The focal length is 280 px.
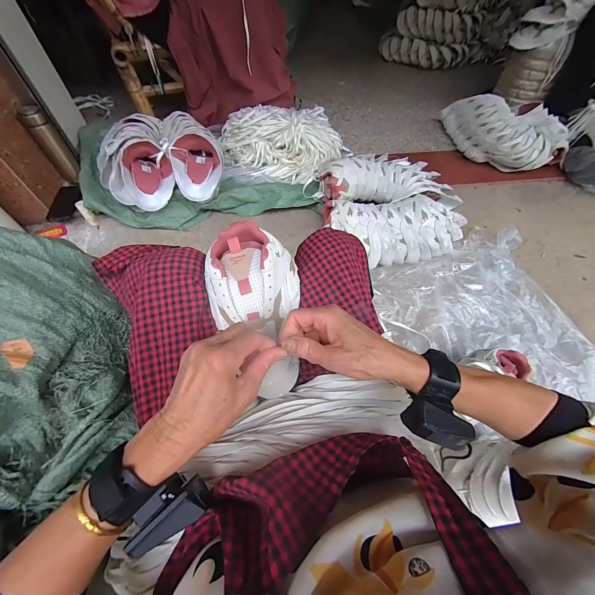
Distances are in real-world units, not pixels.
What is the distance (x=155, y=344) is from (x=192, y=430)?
0.17 meters

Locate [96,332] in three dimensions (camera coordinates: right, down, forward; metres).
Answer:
(-0.332, 0.057, 0.473)

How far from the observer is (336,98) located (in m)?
1.34

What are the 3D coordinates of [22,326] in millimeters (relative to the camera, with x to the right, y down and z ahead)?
(-384, 40, 399)

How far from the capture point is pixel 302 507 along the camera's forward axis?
9.27 inches

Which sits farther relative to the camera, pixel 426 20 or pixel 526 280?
pixel 426 20

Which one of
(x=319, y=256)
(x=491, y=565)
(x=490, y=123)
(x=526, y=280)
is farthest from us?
(x=490, y=123)

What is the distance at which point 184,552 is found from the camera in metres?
0.26

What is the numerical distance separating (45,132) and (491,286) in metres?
1.43

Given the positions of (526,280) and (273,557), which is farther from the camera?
(526,280)

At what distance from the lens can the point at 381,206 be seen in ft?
2.82

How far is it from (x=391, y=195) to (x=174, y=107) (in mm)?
953

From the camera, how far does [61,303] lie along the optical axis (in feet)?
1.44

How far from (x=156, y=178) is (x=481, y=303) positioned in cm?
106.5

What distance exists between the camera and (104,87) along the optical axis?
130.2cm

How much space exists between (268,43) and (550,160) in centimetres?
106.8

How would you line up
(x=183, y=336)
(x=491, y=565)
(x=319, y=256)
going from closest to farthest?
(x=491, y=565) → (x=183, y=336) → (x=319, y=256)

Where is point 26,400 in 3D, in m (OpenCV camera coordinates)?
(-0.358, 0.136, 0.379)

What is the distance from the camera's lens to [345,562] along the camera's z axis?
20.8cm

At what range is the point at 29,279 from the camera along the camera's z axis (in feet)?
1.38

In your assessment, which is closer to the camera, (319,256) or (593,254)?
(319,256)

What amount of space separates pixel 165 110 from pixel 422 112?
3.673 ft

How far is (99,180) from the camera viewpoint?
0.93m
